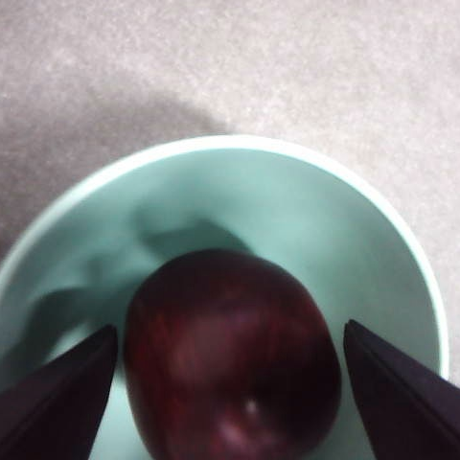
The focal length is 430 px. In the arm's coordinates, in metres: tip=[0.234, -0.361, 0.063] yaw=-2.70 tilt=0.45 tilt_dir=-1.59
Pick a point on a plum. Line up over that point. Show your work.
Plum: at (230, 359)
Spot straight below the gripper: (235, 335)
Offset right in the picture ≈ -0.009 m
Offset up in the picture ≈ 0.001 m
Picture right, in the arm's axes = (cos(yaw), sin(yaw)) = (cos(-2.70), sin(-2.70)) = (-0.904, -0.427)
Picture up, in the arm's axes = (-sin(yaw), cos(yaw)) = (0.427, -0.904)
Move = offset right × picture right + offset up × picture up = -0.009 × (-0.904, -0.427) + 0.001 × (0.427, -0.904) = (0.009, 0.003) m
Target = tip + move = (0.234, -0.361) + (0.009, 0.003) = (0.243, -0.358) m
Distance to move = √(0.009² + 0.003²) = 0.009 m
Lined up before moving (within 0.02 m)? 0.009 < 0.02, so yes
